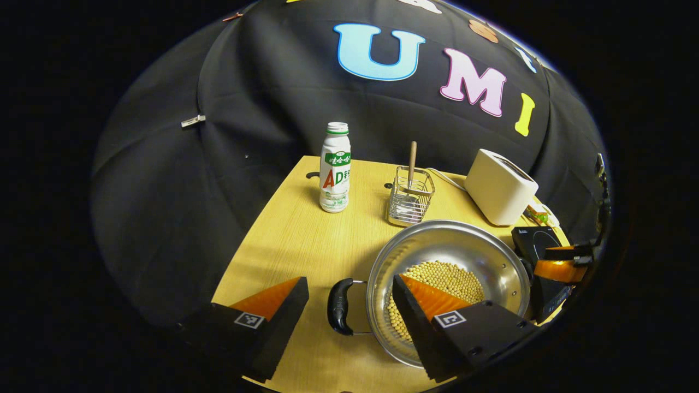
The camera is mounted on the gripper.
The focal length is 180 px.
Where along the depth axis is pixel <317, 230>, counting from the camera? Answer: 32.2cm.
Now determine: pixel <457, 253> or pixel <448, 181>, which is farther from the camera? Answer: Pixel <448, 181>.
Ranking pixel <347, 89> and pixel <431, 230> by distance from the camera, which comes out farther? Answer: Pixel <347, 89>.
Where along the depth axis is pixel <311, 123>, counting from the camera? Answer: 54.9cm.
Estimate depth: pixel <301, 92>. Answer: 46.9cm.
